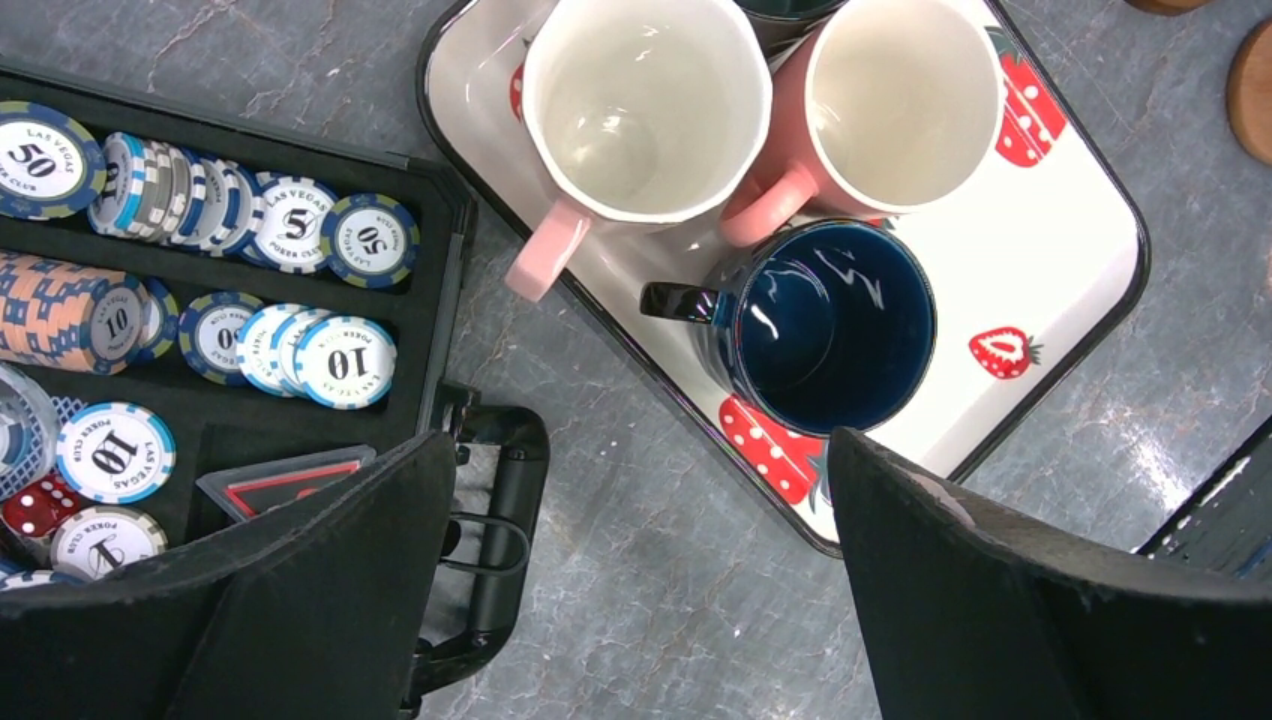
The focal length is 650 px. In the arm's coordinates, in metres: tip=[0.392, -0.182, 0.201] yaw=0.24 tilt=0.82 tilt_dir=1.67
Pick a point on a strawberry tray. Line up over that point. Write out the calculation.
Strawberry tray: pixel (1031, 243)
Where the gripper would land: (588, 372)
Gap right in the image ≈ 0.254 m
Gap up in the image ≈ 0.069 m
Image right, in the arm's axes = (cos(yaw), sin(yaw)) = (cos(0.24), sin(0.24)) = (0.971, 0.238)
Image up, in the arm's axes = (-sin(yaw), cos(yaw)) = (-0.238, 0.971)
Move = gap right * image right + gap up * image up = 0.254 * (0.971, 0.238) + 0.069 * (-0.238, 0.971) = (0.230, 0.127) m
New position = tip + move = (0.392, -0.182) + (0.230, 0.127) = (0.622, -0.055) m
Distance to move = sqrt(0.230^2 + 0.127^2) = 0.263 m
Lined up already (within 0.02 m)? 0.263 >= 0.02, so no
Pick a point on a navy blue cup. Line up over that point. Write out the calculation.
Navy blue cup: pixel (810, 311)
Where the gripper would land: (588, 372)
Gap right in the image ≈ 0.112 m
Gap up in the image ≈ 0.031 m
Image right, in the arm's axes = (cos(yaw), sin(yaw)) = (cos(0.24), sin(0.24)) = (0.971, 0.238)
Image up, in the arm's axes = (-sin(yaw), cos(yaw)) = (-0.238, 0.971)
Move = gap right * image right + gap up * image up = 0.112 * (0.971, 0.238) + 0.031 * (-0.238, 0.971) = (0.101, 0.057) m
New position = tip + move = (0.392, -0.182) + (0.101, 0.057) = (0.493, -0.125) m
Distance to move = sqrt(0.101^2 + 0.057^2) = 0.116 m
Lined up already (within 0.02 m)? 0.116 >= 0.02, so no
